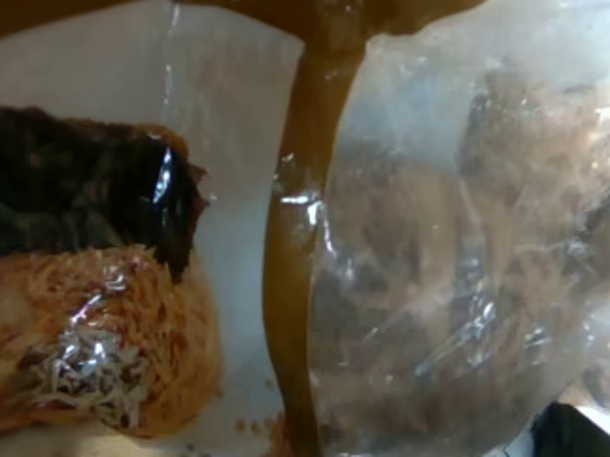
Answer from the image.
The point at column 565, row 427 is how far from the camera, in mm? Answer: Approximately 85 mm.
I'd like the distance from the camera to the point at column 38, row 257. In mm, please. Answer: Approximately 70 mm.
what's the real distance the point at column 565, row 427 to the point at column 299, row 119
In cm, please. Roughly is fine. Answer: Approximately 6 cm.
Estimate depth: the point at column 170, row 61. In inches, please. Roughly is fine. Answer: Approximately 3 in.
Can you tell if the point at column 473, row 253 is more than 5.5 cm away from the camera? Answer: Yes.
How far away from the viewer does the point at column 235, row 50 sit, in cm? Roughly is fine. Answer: Approximately 8 cm.
